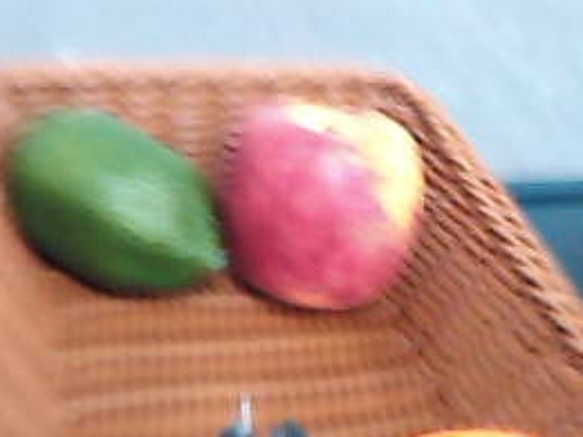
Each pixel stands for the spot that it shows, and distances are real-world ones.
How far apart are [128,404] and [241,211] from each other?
0.249 ft

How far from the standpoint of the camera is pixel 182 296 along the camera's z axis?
379 millimetres

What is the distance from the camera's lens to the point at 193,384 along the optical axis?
13.57 inches

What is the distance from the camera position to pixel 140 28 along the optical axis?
1.855 ft

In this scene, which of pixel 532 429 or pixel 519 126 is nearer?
pixel 532 429

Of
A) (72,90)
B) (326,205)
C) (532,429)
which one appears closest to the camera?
(532,429)

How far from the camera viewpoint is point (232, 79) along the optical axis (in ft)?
1.343

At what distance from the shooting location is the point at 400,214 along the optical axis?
0.351 m

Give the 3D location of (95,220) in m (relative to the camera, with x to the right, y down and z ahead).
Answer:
(-0.067, 0.001, 0.344)

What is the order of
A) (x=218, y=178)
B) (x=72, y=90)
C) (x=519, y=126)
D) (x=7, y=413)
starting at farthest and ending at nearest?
(x=519, y=126), (x=218, y=178), (x=72, y=90), (x=7, y=413)

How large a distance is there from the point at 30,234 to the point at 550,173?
0.874ft

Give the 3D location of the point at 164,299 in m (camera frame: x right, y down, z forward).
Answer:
(-0.047, 0.030, 0.375)

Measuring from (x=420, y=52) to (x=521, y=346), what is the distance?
0.962ft

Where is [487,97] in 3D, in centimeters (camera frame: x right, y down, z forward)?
(10.8, -6.7, 56.2)

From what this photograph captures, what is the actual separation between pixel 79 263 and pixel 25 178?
3.5cm

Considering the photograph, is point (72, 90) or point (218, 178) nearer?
point (72, 90)

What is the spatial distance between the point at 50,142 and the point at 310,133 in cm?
9.1

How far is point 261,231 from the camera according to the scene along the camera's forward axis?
0.349m

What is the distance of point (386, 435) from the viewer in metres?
0.341

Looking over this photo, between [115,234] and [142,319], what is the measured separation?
39mm

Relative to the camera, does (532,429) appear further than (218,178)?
No

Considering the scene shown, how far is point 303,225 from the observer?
34.1 centimetres

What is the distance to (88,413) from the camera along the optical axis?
1.074 feet
